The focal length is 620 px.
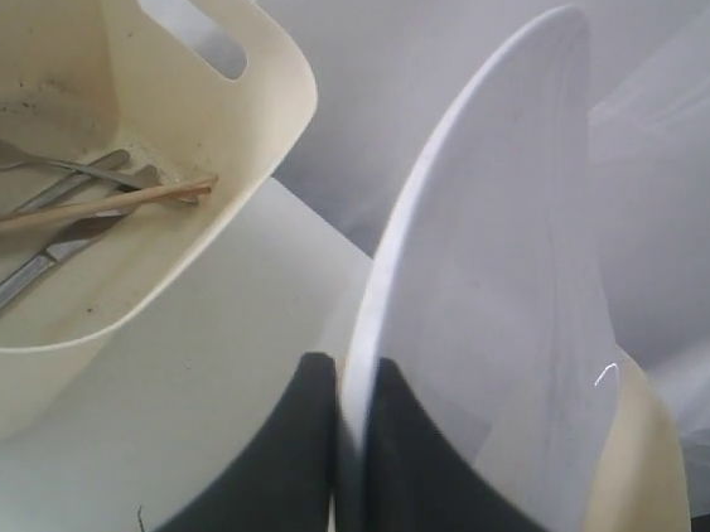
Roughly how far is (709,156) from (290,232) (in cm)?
31.4

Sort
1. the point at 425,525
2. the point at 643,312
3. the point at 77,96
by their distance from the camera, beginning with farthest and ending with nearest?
the point at 643,312
the point at 77,96
the point at 425,525

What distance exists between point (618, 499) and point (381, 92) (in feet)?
1.095

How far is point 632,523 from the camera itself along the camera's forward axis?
1.151 feet

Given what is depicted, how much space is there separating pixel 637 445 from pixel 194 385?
0.885ft

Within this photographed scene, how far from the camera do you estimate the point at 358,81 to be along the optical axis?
1.646 ft

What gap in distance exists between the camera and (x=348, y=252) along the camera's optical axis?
53.4 cm

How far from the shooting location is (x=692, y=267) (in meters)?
0.495

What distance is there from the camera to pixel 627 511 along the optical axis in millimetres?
356

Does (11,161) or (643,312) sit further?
(643,312)

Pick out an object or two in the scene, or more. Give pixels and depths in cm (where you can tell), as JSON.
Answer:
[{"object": "steel knife", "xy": [23, 280], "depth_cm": 37.1}, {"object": "white table", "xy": [213, 393], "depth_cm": 39.7}, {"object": "cream plastic tub", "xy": [647, 482], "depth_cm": 35.8}, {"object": "wooden chopstick", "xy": [87, 208], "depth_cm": 40.7}, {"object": "square white plate", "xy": [502, 255]}, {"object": "steel fork", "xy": [10, 153], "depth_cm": 39.9}]

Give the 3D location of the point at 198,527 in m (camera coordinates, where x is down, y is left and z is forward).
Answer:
(0.027, 0.016, 0.066)

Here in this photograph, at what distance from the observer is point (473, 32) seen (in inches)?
17.35

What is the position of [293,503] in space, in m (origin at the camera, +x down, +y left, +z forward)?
(0.027, 0.007, 0.073)

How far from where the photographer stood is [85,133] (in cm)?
43.9

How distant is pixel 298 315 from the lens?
467 millimetres

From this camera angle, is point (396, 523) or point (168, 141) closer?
point (396, 523)

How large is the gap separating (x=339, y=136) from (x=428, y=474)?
1.589 feet
